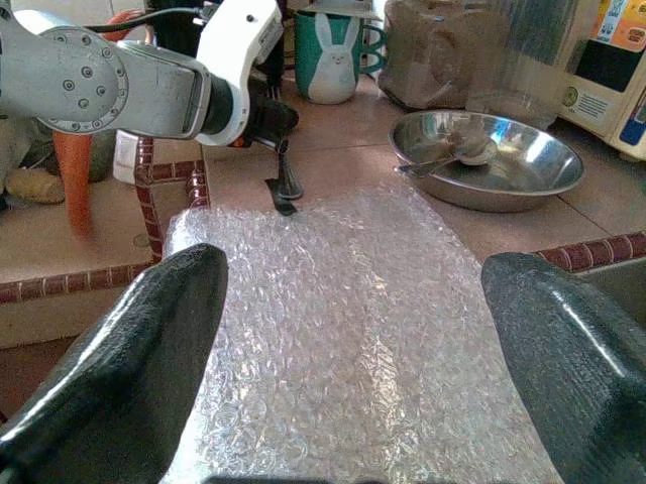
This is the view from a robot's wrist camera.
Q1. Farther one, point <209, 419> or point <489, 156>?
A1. point <489, 156>

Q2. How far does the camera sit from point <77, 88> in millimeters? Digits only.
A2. 212

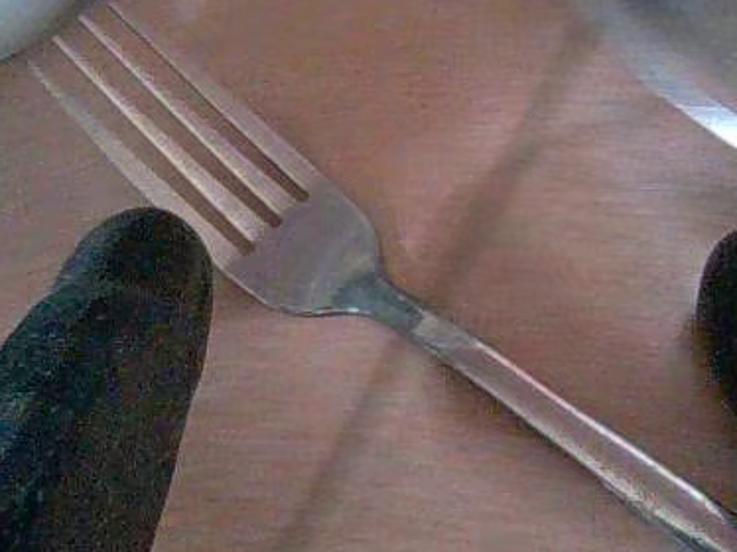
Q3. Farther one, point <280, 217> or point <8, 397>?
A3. point <280, 217>

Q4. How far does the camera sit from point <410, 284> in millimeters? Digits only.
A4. 118

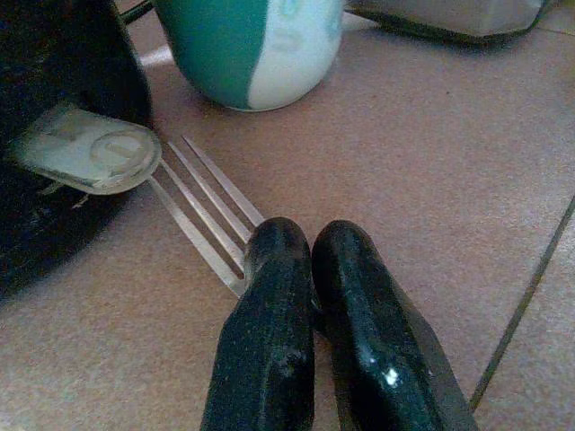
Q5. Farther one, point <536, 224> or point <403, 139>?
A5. point <403, 139>

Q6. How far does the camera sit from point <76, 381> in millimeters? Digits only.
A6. 99

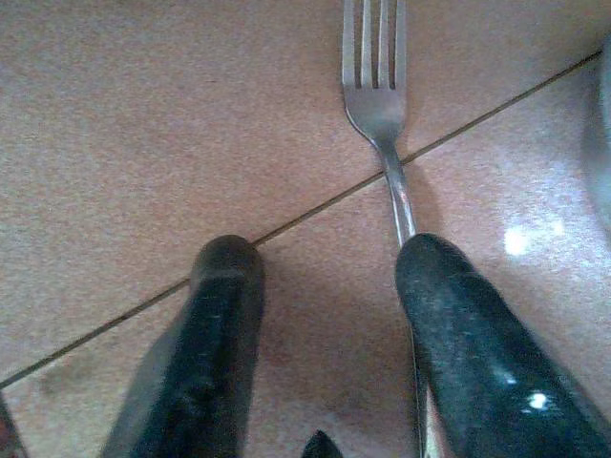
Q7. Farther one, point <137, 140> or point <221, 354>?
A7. point <137, 140>

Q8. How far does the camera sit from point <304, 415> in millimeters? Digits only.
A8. 97

